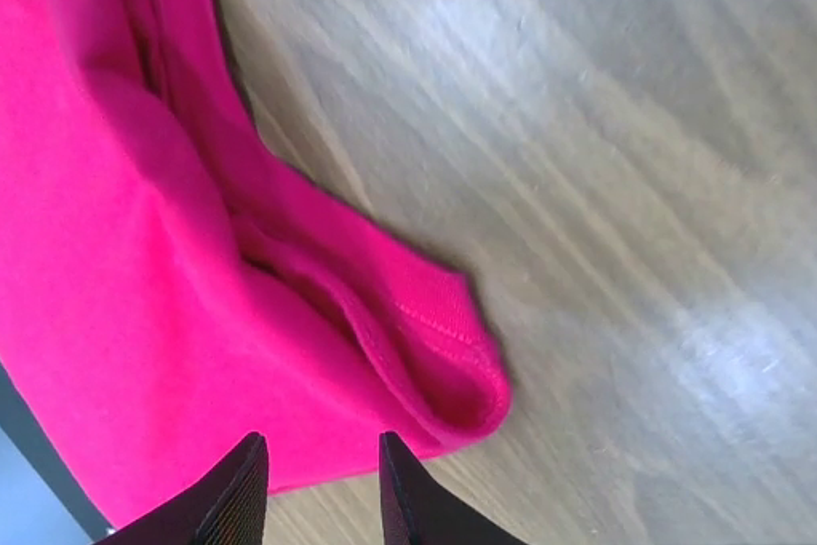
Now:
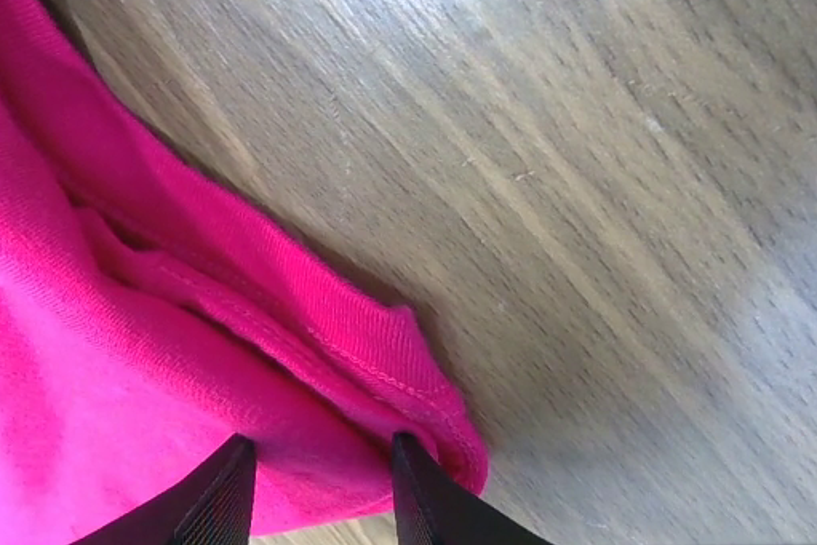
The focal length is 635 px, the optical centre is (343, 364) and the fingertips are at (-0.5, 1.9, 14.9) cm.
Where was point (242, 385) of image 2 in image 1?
[326, 348]
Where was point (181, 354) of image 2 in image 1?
[286, 323]
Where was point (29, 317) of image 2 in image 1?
[191, 290]
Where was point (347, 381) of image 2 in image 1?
[417, 332]
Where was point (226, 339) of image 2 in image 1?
[318, 314]
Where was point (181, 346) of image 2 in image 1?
[287, 317]
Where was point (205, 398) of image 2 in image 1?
[300, 357]
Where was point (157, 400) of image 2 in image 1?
[267, 360]
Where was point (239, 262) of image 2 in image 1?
[346, 250]
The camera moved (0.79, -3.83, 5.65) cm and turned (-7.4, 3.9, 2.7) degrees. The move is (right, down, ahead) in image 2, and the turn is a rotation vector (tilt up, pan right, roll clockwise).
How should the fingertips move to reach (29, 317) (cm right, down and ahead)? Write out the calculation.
In image 1: (191, 290)
Lens distortion: small
Without the rotation = (191, 290) rotated by (7.4, -3.9, -2.7) degrees = (135, 212)
Parallax in x = 135 - 29 = 106 px
Pixels from centre = 135 - 343 = -208 px
Depth = (focal length * move right - pixels from centre * move ahead) / parallax = (635 * 0.79 - (-208) * 5.65) / 106 = (501.65 - (-1175.2)) / 106 = 1676.85 / 106 = 15.8 cm
Right of the camera = (x - centre x) * depth / focal length = (29 - 343) * 15.8 / 635 = -7.8 cm
Down from the camera = (y - centre y) * depth / focal length = (317 - 364) * 15.8 / 635 = -1.2 cm
From the fingertips = (right, down, depth) - fingertips = (-7.8, -1.2, 15.8) - (-0.5, 1.9, 14.9) = (-7.3, -3.1, 0.9) cm
Between the fingers? no
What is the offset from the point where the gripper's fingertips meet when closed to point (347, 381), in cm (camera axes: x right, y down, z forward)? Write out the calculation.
In image 1: (417, 332)
Lens distortion: small
Without the rotation = (417, 332) rotated by (7.4, -3.9, -2.7) degrees = (371, 247)
Parallax in y = 247 - 381 = -134 px
Pixels from centre = 247 - 364 = -117 px
Depth = (focal length * move down - pixels from centre * move ahead) / parallax = (635 * (-3.83) - (-117) * 5.65) / (-134) = (-2432.05 - (-661.05)) / (-134) = -1771 / (-134) = 13.2 cm
Right of the camera = (x - centre x) * depth / focal length = (347 - 343) * 13.2 / 635 = 0.1 cm
Down from the camera = (y - centre y) * depth / focal length = (381 - 364) * 13.2 / 635 = 0.4 cm
From the fingertips = (right, down, depth) - fingertips = (0.1, 0.4, 13.2) - (-0.5, 1.9, 14.9) = (0.6, -1.5, -1.7) cm
Between the fingers? no
